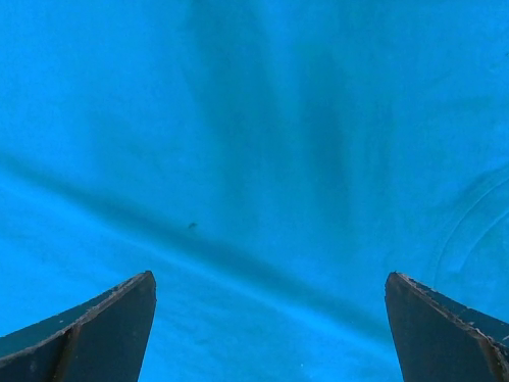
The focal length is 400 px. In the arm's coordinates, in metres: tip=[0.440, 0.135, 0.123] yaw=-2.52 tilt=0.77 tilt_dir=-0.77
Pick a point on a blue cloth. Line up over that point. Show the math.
Blue cloth: pixel (273, 148)
Spot straight below the gripper: (300, 241)
Error right in the image: about -0.016 m
Error up in the image: about 0.057 m
Image right, in the arm's axes = (cos(yaw), sin(yaw)) = (cos(-2.52), sin(-2.52)) = (-0.813, -0.582)
Image up, in the arm's axes = (-sin(yaw), cos(yaw)) = (0.582, -0.813)
Move = error right * image right + error up * image up = -0.016 * (-0.813, -0.582) + 0.057 * (0.582, -0.813) = (0.046, -0.037) m
New position = tip + move = (0.440, 0.135) + (0.046, -0.037) = (0.486, 0.098) m
Distance to move = sqrt(0.046^2 + (-0.037)^2) = 0.059 m
Lined up before moving (within 0.02 m)? 0.059 >= 0.02, so no
